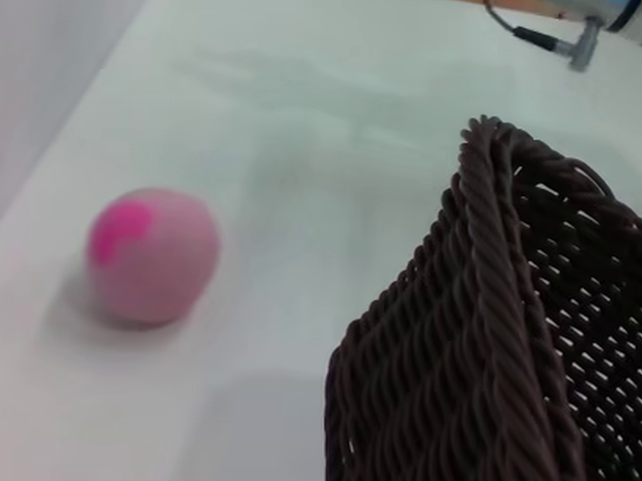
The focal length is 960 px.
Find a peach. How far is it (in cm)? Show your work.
Position in the image: (151, 257)
Edge pixels: (141, 326), (161, 189)
Span in the image = √((161 - 141)² + (326 - 189)²) = 138 px
True span ≈ 6.6 cm
Depth = focal length × true span / span in the image = 960 × 6.6 / 138 = 45.9 cm
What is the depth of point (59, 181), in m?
0.553
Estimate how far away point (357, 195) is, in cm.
59.2
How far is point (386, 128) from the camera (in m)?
0.660
